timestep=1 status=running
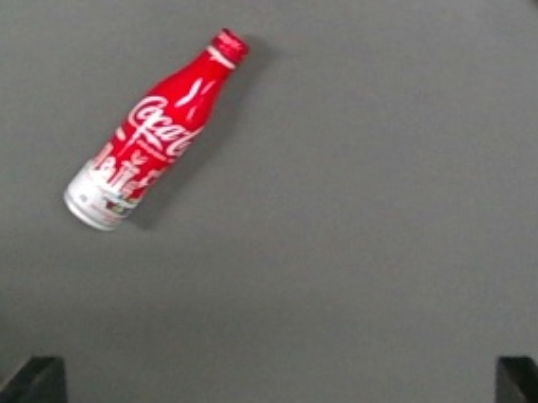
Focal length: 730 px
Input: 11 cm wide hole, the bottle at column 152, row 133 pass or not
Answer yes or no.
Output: Yes
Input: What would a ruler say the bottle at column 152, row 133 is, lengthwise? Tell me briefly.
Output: Tip to tip, the bottle at column 152, row 133 measures about 20.0 cm.
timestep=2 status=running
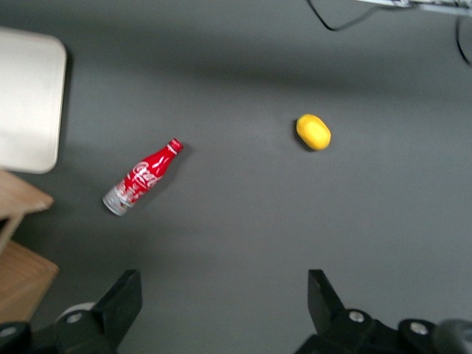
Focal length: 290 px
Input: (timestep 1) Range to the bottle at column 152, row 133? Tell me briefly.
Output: The bottle at column 152, row 133 is at a depth of 56.8 cm.
